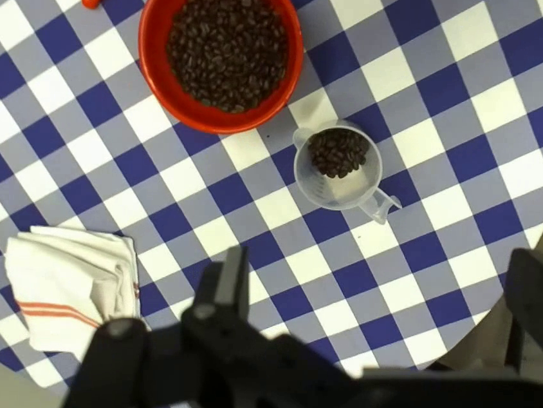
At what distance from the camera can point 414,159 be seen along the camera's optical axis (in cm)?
51.2

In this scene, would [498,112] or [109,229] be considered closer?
[498,112]

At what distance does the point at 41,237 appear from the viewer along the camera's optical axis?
618 millimetres

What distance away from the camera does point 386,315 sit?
1.908 feet

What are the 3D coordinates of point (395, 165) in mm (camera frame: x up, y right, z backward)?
(42, 138, -518)

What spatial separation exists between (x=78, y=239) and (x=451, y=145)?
464 millimetres

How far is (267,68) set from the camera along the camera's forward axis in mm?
480

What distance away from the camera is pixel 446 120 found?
1.618 ft

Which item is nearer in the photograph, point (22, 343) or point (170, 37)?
point (170, 37)

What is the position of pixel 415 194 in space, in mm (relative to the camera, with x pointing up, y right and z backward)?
(11, 162, -525)

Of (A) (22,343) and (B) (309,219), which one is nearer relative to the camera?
(B) (309,219)

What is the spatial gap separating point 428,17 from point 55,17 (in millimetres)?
393

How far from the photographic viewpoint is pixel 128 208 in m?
0.589

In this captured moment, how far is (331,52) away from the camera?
490 millimetres

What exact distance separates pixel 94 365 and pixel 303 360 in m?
0.042

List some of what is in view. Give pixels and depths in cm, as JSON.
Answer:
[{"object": "spout", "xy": [300, 137], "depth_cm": 52.1}]

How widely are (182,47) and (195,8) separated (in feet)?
0.130

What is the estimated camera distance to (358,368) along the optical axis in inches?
24.14
